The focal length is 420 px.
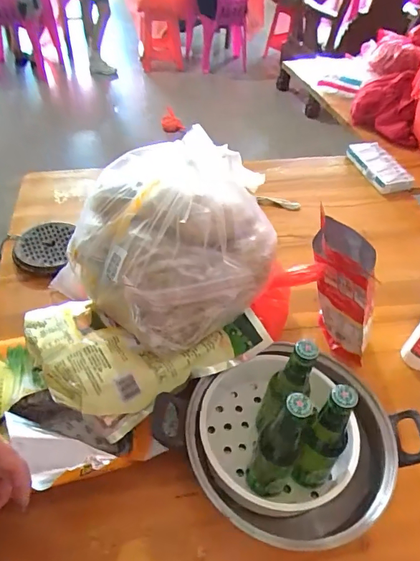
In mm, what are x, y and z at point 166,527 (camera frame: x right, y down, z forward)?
(-54, 307, 519)

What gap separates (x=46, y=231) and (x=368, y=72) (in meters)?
1.35

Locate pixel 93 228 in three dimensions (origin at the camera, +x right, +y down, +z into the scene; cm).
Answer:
(-16.6, -7.4, 59.5)

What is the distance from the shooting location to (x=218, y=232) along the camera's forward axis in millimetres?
549

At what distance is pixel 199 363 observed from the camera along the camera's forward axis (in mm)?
576

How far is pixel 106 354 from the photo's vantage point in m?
0.54

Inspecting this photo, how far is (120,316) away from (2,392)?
0.19m

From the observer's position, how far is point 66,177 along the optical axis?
1053 mm

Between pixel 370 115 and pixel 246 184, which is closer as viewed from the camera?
pixel 246 184

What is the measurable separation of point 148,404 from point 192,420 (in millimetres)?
60

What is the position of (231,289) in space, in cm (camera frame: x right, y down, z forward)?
(2.9, 1.2, 55.6)

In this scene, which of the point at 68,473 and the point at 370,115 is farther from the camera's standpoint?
the point at 370,115

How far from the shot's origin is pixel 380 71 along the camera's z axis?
1.51m

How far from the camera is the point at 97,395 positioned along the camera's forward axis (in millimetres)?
521

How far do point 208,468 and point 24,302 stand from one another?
1.461 feet

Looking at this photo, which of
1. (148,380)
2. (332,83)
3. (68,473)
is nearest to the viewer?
(68,473)

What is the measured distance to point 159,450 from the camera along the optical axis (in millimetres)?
548

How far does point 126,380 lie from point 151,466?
0.13m

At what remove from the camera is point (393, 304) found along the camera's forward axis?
0.80 metres

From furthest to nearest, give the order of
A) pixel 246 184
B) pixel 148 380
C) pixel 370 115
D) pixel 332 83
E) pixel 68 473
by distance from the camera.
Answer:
pixel 332 83 → pixel 370 115 → pixel 246 184 → pixel 148 380 → pixel 68 473

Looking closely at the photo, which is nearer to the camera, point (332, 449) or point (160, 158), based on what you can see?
point (332, 449)

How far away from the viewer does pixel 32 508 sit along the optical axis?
0.55 meters

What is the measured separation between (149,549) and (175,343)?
0.25 metres
